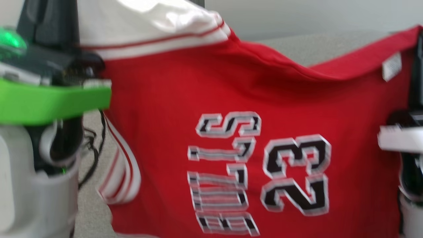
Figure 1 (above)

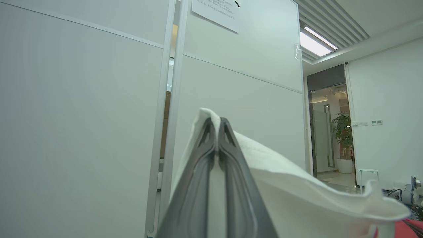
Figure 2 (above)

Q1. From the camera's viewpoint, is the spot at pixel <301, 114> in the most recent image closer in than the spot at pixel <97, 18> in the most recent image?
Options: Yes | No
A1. No

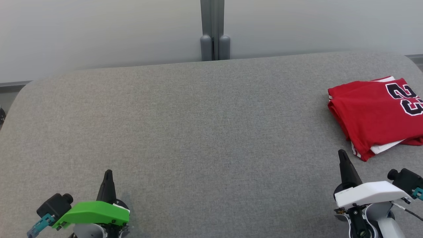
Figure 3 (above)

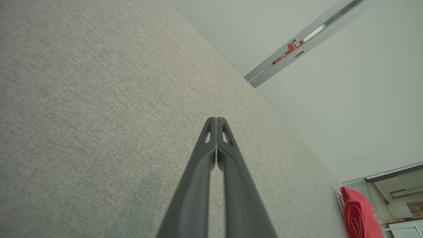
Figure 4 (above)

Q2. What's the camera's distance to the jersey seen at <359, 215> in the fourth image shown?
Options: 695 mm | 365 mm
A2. 365 mm

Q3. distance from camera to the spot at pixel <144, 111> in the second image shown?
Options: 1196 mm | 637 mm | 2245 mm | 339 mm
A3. 637 mm

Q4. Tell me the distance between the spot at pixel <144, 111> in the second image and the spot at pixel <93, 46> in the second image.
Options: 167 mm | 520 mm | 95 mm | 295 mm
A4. 295 mm

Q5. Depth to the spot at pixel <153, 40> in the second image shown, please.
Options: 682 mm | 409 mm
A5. 682 mm

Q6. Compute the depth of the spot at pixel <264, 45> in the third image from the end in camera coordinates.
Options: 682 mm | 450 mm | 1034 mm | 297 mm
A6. 1034 mm

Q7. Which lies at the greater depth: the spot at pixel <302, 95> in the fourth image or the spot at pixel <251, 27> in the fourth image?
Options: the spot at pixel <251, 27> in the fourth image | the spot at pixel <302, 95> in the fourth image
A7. the spot at pixel <302, 95> in the fourth image

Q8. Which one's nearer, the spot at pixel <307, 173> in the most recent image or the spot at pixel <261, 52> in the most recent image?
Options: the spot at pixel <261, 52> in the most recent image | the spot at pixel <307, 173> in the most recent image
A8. the spot at pixel <307, 173> in the most recent image

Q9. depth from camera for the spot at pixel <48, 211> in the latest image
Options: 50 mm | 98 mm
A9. 98 mm

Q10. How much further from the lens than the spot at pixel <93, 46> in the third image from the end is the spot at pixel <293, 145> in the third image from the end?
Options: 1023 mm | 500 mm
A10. 500 mm

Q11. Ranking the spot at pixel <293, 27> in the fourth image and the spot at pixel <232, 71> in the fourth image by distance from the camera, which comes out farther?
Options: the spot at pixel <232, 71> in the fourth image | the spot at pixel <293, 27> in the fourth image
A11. the spot at pixel <293, 27> in the fourth image

